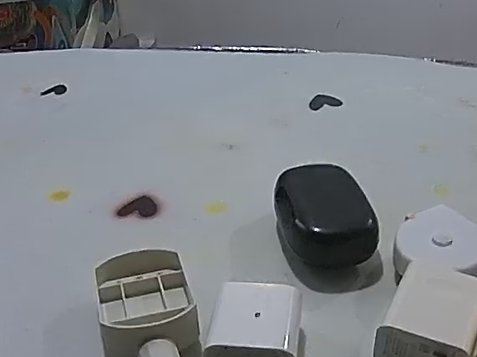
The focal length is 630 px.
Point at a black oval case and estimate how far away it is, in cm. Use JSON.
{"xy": [325, 214], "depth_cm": 33.6}
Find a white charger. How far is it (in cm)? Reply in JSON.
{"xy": [254, 344], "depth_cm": 26.8}
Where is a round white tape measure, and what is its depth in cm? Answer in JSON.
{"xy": [444, 243], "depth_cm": 32.2}
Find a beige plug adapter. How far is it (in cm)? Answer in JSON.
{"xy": [148, 323], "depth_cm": 29.0}
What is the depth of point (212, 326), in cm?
27.9
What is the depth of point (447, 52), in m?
1.206
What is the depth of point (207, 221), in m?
0.384
